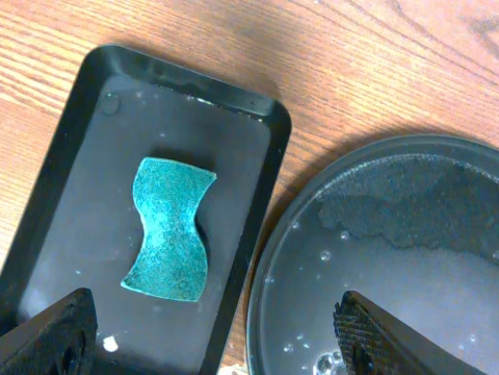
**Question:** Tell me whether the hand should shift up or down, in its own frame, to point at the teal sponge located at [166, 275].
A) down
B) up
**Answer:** A) down

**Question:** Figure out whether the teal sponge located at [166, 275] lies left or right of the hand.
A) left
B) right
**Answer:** A) left

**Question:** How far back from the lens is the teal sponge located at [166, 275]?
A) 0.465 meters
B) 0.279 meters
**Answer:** B) 0.279 meters

